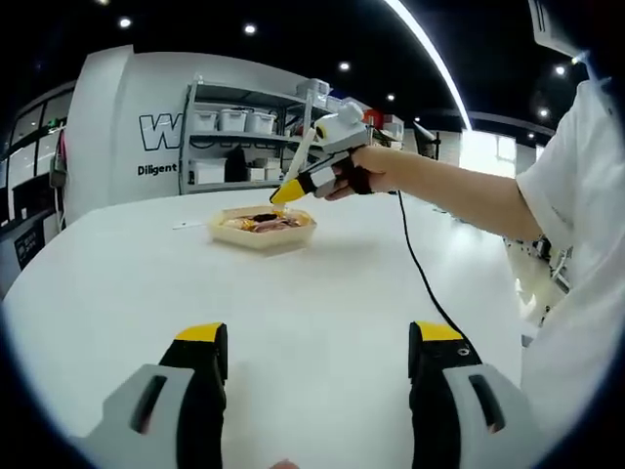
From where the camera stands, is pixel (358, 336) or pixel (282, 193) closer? pixel (358, 336)
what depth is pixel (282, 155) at approximately 2.701 meters
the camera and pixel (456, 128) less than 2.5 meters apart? no
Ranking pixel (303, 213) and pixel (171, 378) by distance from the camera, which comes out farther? pixel (303, 213)
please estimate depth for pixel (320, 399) approximately 0.099 meters
